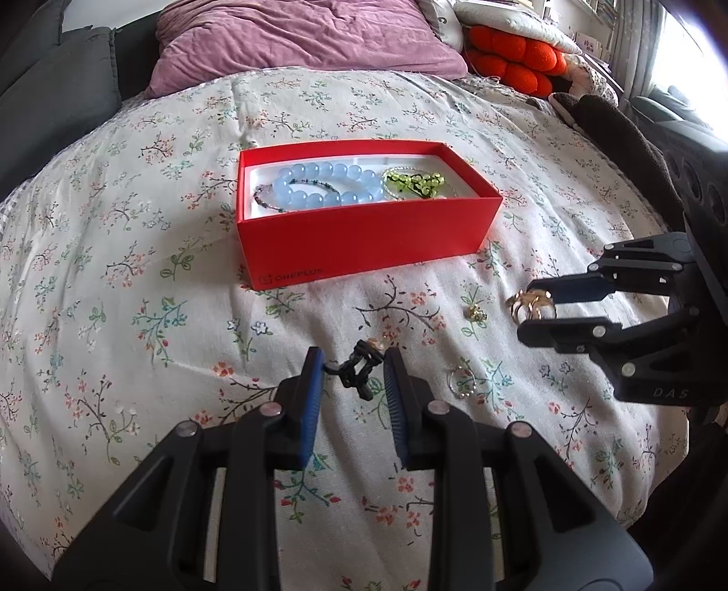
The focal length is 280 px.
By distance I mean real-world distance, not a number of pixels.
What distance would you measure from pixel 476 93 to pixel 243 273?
0.707m

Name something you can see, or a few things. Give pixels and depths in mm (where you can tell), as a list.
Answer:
- blue bead bracelet (328, 189)
- green bead bracelet (414, 182)
- silver ring (460, 380)
- red box (364, 246): 172 mm
- bedspread (137, 318): 148 mm

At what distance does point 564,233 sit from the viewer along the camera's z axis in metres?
0.244

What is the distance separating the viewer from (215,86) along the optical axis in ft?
1.106

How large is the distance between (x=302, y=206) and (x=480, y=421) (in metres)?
0.169

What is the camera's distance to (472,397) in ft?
0.469

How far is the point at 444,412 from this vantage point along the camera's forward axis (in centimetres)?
7.5

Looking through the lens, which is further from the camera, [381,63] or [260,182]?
[381,63]

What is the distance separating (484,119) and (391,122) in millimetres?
203

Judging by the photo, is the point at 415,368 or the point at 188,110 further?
the point at 188,110

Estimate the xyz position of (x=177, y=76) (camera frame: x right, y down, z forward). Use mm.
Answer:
(-362, -435, 370)

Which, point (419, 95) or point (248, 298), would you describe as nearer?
point (248, 298)

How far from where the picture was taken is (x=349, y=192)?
0.175 meters

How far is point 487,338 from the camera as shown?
170mm

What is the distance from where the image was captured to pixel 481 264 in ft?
0.680

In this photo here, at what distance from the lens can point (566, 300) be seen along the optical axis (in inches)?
5.34

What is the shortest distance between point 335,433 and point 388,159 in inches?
8.07

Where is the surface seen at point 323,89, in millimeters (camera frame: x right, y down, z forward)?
(-42, -292, 341)
